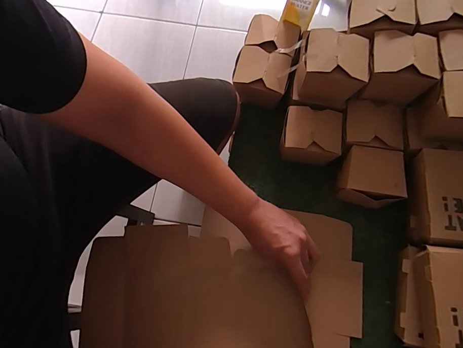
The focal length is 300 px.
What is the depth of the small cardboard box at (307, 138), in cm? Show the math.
Edge pixels: (281, 136), (341, 136)
True span: about 11.2 cm
Apparent span = 341 - 281 = 60 px
Depth = focal length * true span / apparent span = 300 * 11.2 / 60 = 56.0 cm
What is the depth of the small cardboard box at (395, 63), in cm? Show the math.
Edge pixels: (359, 96), (436, 38)
True span: about 16.0 cm
Apparent span = sqrt((436 - 359)^2 + (96 - 38)^2) = 96 px
Depth = focal length * true span / apparent span = 300 * 16.0 / 96 = 50.0 cm
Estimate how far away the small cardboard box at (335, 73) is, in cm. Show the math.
Edge pixels: (331, 28), (331, 109)
True span: about 13.6 cm
Apparent span = 109 - 28 = 81 px
Depth = focal length * true span / apparent span = 300 * 13.6 / 81 = 50.4 cm
